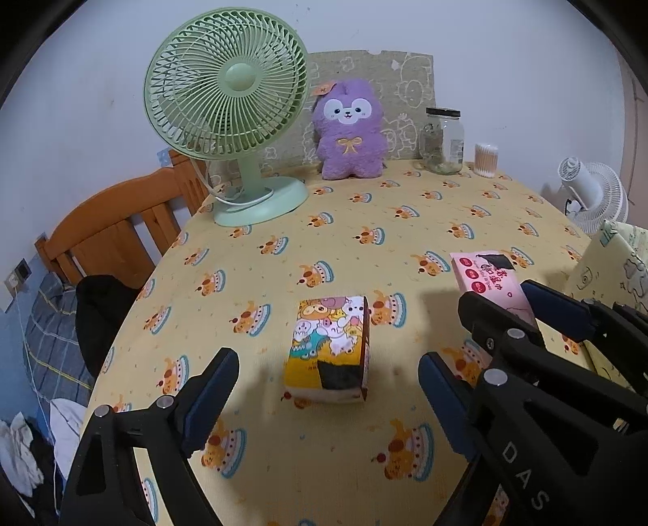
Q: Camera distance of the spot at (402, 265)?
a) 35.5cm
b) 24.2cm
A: b) 24.2cm
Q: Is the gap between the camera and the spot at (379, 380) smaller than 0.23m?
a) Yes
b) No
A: a) Yes
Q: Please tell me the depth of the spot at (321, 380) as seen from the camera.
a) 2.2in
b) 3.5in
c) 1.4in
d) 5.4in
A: d) 5.4in
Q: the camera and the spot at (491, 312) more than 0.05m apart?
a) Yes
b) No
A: a) Yes
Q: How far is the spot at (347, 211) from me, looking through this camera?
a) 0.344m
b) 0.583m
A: a) 0.344m
